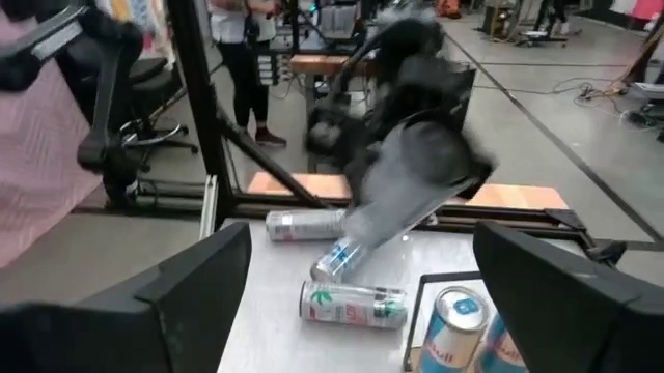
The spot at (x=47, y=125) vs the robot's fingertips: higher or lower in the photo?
Higher.

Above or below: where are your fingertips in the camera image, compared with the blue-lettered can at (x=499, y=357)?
Above.

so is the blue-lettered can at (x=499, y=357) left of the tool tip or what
Nope.

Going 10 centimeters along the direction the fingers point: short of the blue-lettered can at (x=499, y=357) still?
Yep.

